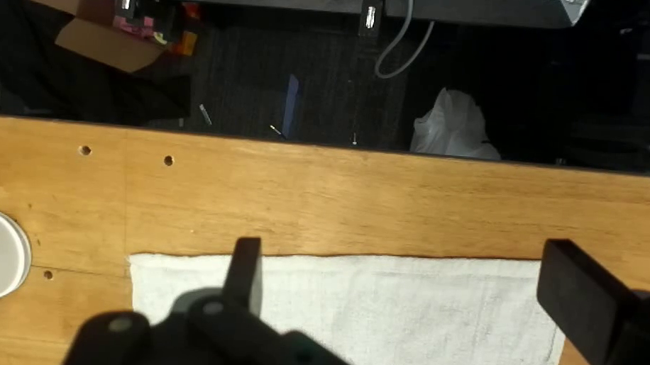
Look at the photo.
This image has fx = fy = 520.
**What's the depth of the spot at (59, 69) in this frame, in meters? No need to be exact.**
1.22 m

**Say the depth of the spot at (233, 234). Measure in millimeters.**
469 mm

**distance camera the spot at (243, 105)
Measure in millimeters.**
1340 mm

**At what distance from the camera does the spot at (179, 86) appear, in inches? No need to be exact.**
53 in

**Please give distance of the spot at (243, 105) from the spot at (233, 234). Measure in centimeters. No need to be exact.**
91 cm

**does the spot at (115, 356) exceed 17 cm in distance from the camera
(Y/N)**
N

